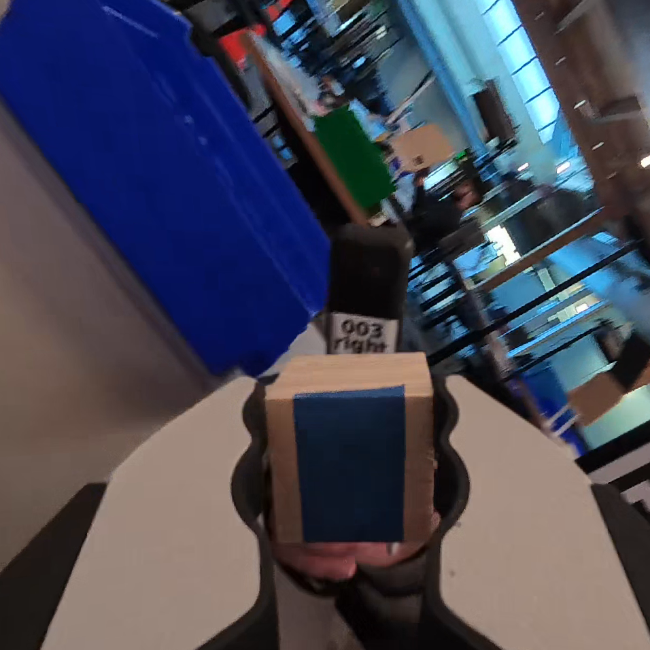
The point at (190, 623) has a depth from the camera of 6.5 cm.
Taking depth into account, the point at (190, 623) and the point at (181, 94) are 59.9 cm apart.
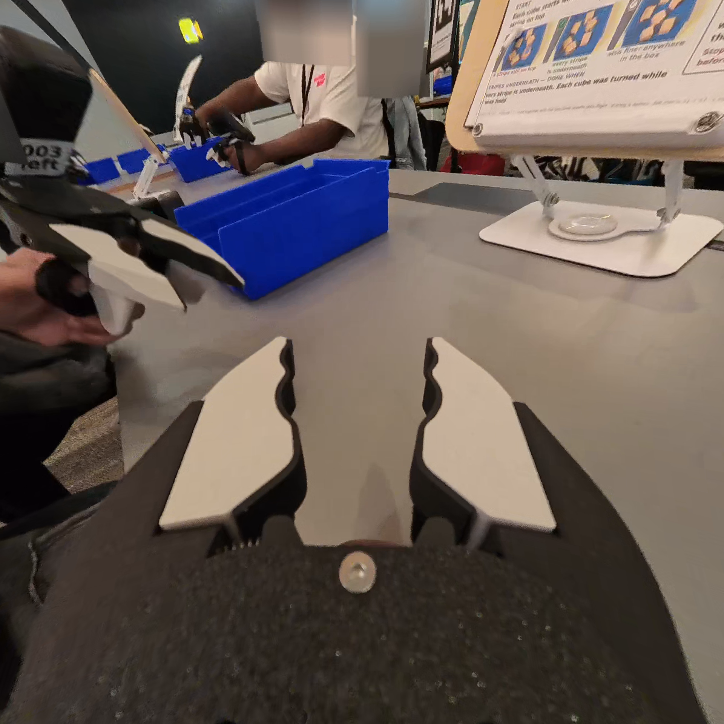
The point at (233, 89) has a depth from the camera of 131.1 cm.
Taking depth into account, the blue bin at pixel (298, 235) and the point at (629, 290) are 38.3 cm apart.
